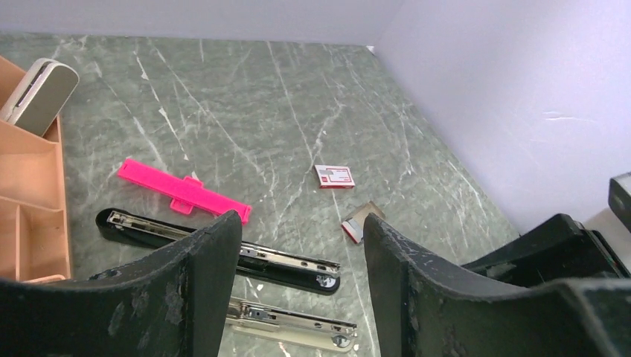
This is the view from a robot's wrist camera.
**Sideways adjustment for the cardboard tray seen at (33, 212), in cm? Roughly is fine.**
left 24 cm

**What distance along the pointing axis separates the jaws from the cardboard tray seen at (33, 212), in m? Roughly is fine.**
0.07 m

